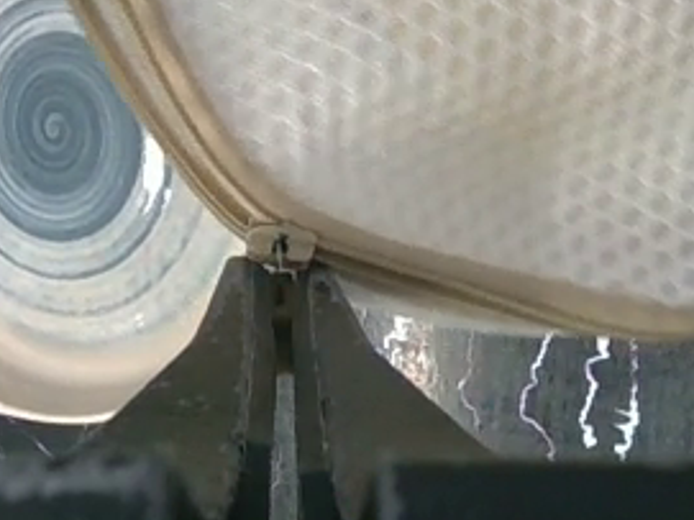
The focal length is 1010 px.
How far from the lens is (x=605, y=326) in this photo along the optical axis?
0.161 meters

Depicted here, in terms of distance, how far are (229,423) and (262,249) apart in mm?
57

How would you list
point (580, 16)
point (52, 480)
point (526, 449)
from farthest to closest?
point (526, 449)
point (580, 16)
point (52, 480)

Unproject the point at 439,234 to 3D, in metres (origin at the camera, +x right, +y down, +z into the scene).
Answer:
(0.013, -0.004, 0.148)

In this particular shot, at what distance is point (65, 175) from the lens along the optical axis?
32.0 cm

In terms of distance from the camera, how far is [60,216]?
0.323 m

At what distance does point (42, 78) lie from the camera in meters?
0.316

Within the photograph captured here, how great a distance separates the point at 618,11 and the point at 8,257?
25.2 cm

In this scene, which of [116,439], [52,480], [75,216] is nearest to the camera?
[52,480]

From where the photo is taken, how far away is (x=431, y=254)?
149mm

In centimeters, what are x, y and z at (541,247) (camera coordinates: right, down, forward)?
(2.9, -0.2, 15.2)

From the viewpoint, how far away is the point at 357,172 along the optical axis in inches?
5.65

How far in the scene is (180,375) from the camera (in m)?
0.095

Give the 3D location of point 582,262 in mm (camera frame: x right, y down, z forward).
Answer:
(36, 0, 155)

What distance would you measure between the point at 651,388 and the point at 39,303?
194 mm

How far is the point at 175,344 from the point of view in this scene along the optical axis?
1.016 feet

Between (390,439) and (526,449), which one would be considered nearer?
(390,439)

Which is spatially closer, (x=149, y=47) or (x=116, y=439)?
(x=116, y=439)

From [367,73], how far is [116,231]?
19.0cm

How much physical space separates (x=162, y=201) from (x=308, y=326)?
20.5 cm

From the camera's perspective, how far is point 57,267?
1.074ft

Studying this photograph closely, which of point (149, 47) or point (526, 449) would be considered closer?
point (149, 47)

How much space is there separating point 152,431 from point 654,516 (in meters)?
0.054
